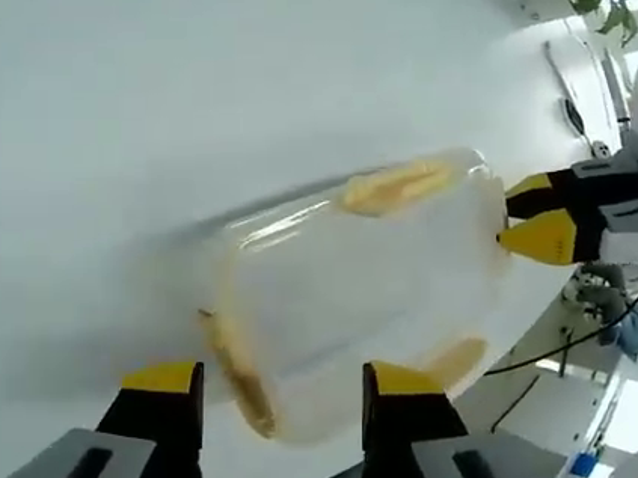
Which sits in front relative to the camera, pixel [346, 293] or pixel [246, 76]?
Looks like pixel [246, 76].
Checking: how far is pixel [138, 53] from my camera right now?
Its depth is about 13.8 cm.
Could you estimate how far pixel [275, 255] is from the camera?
Maybe 18.4 cm.
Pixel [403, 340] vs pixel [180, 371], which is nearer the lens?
Going with pixel [180, 371].
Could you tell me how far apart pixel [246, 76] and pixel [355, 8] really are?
I get 11.8 cm.
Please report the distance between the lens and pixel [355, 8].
20.4 cm.
